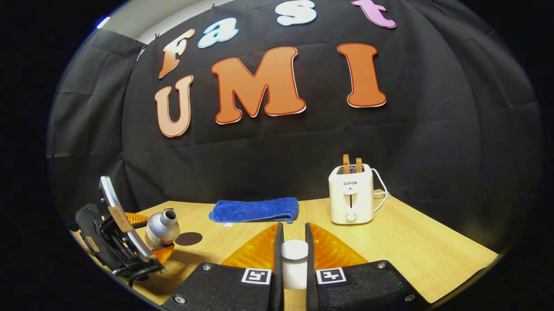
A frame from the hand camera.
Input: Distance of the spot at pixel x=282, y=148 from the lens (millimeters)? Roughly is fine. Write numbers in words.
Output: six hundred eight millimetres
Input: Distance of the spot at pixel x=280, y=42 from the lens (millimeters)? Roughly is fine. Write numbers in words.
Output: five hundred fifty-three millimetres
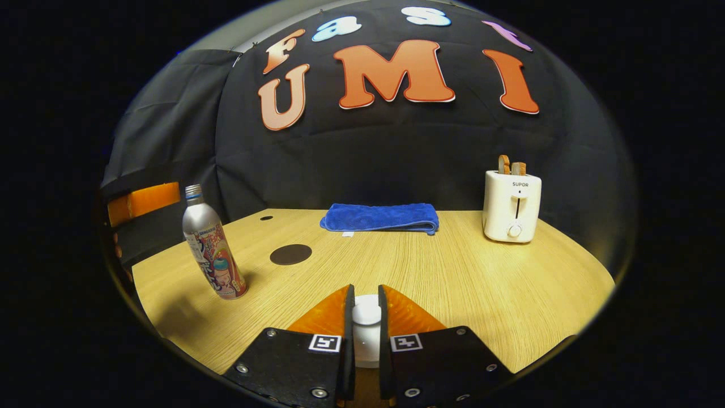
Input: Distance of the spot at pixel x=386, y=202 from the lens (millimeters)? Roughly is fine. Write numbers in words.
Output: five hundred eighty-five millimetres
Input: Distance of the spot at pixel x=476, y=182 from the lens (millimeters)? Roughly is fine. Write numbers in words.
Output: four hundred sixty-three millimetres
